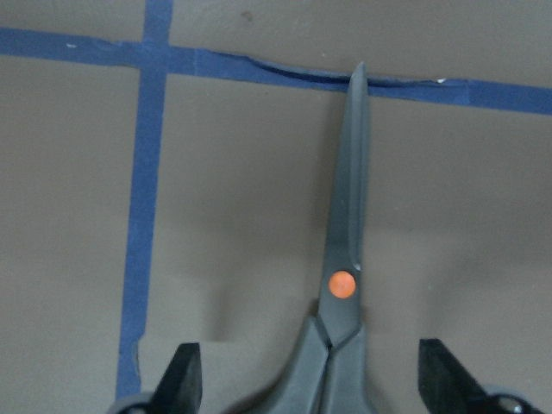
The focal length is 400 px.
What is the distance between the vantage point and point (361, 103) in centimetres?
15.1

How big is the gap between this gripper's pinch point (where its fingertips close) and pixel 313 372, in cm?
0.8

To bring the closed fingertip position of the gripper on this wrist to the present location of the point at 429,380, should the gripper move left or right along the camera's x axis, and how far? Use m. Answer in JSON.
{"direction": "right", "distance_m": 0.040}

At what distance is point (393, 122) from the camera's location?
0.507 feet

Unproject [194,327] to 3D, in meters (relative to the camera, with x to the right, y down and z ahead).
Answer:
(-0.033, 0.048, 0.162)

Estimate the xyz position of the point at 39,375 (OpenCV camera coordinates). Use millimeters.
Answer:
(-98, 69, 164)

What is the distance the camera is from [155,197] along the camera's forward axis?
157mm

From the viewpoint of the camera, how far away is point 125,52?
151mm

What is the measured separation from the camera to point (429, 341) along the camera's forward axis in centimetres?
14.4

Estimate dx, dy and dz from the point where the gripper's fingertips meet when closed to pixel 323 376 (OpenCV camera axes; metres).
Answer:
(0.006, 0.009, -0.002)

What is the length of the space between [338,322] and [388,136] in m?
0.075

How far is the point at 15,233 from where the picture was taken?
0.518 ft

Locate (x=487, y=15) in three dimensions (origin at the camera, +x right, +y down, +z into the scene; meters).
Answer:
(0.080, -0.073, 0.151)

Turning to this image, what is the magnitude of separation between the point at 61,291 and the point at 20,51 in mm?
94

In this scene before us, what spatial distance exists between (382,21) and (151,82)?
90 mm

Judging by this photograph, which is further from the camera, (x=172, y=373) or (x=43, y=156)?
(x=43, y=156)

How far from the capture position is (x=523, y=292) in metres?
0.161

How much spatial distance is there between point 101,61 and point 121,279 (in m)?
0.085

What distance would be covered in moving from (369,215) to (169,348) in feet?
0.318

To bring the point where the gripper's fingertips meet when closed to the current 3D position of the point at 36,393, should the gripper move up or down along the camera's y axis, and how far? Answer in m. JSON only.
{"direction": "down", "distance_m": 0.019}

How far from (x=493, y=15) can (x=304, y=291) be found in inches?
5.05

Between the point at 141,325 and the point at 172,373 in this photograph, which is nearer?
the point at 172,373

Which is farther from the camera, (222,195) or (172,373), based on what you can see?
(222,195)

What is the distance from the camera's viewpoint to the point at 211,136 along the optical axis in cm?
15.5

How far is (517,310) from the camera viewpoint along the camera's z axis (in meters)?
0.162
